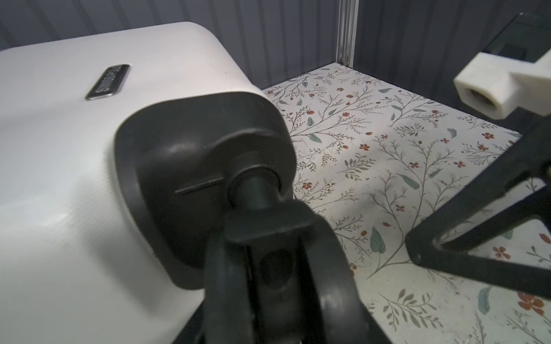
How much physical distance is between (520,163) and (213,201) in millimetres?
129

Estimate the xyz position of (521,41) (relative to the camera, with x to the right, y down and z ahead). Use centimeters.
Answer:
(13.7, -6.8, 12.2)

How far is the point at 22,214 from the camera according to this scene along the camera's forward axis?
2.47 inches

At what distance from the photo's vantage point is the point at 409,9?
489 mm

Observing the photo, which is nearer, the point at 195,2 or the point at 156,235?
the point at 156,235

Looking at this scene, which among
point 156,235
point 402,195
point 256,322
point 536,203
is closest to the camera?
point 256,322

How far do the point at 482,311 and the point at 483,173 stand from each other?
18.6cm

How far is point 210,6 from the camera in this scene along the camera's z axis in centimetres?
47.5

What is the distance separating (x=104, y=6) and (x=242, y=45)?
0.267 metres

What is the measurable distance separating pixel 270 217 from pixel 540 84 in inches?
6.29

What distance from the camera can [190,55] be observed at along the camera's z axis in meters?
0.159

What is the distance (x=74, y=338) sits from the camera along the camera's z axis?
0.263 feet

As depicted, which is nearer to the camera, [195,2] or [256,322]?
[256,322]

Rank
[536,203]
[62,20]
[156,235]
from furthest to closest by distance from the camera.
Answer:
[62,20] → [536,203] → [156,235]

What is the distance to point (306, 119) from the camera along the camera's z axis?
0.467m

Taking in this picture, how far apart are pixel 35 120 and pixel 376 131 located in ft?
1.403

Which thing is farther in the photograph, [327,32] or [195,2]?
[327,32]

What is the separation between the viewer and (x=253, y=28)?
0.537 metres

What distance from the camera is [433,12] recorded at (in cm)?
45.2

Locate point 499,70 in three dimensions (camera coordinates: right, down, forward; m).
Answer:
(0.129, -0.055, 0.126)

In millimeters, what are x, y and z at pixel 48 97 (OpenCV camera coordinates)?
(-121, -37, 121)

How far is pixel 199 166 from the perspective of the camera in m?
0.091

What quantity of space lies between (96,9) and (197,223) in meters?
0.502
